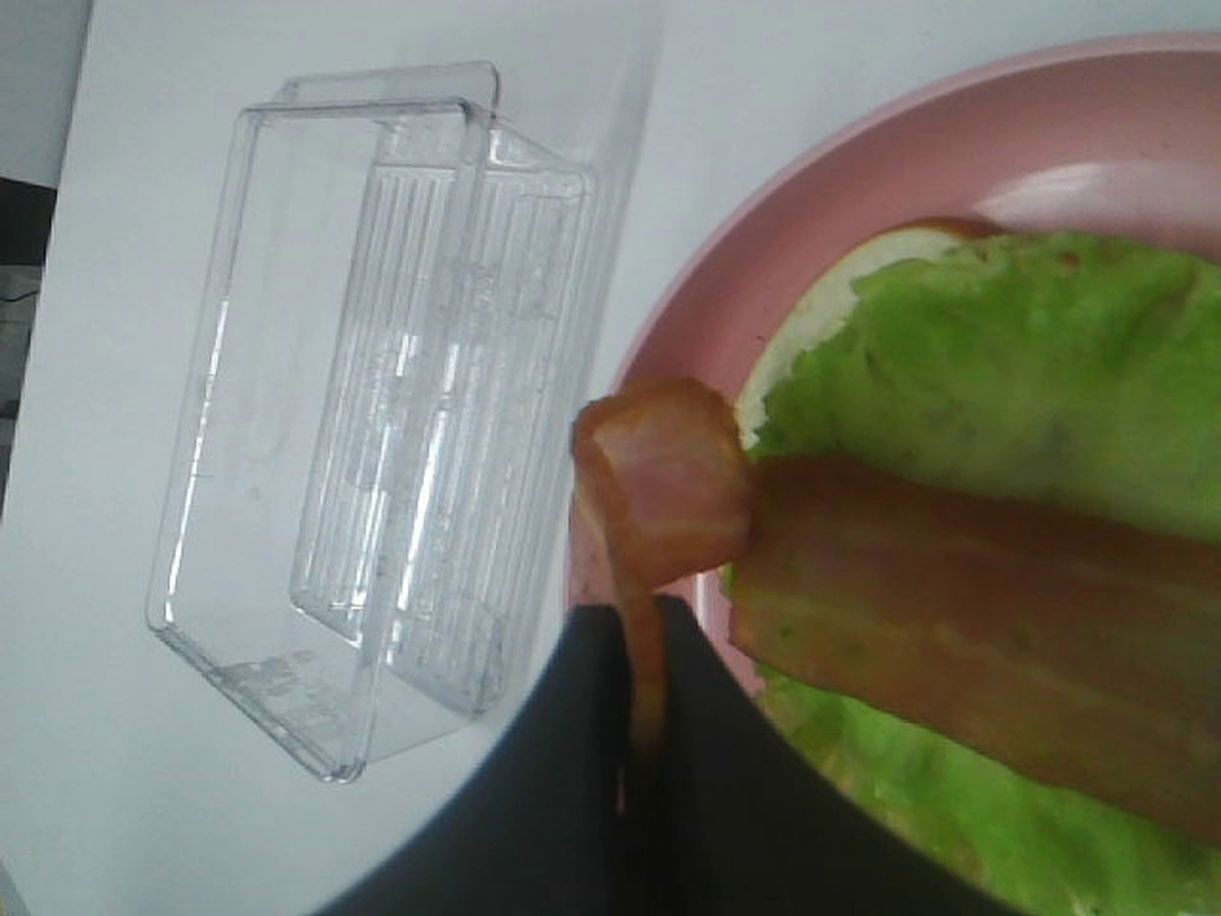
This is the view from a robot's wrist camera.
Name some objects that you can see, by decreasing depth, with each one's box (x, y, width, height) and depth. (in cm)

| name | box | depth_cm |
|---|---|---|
| clear plastic container | [149, 42, 503, 739] | 33.1 |
| pink plate | [620, 32, 601, 657] | 17.3 |
| green lettuce leaf | [752, 231, 469, 685] | 16.0 |

